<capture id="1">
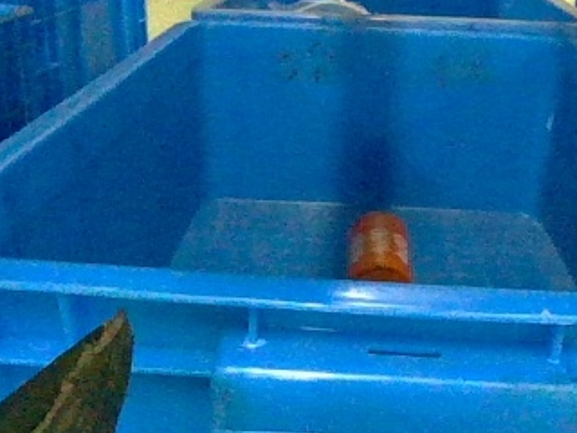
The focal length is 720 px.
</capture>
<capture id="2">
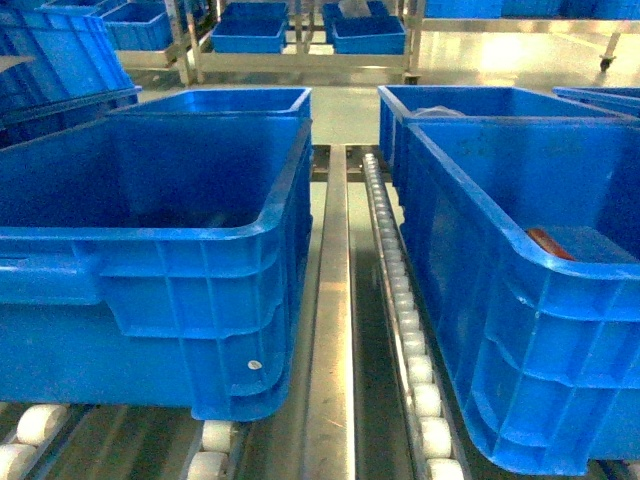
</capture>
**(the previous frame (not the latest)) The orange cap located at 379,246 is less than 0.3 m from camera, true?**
no

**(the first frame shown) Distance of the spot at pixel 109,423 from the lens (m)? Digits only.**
0.098

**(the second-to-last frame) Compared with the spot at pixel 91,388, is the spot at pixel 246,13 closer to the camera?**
no

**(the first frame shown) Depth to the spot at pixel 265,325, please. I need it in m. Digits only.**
0.197

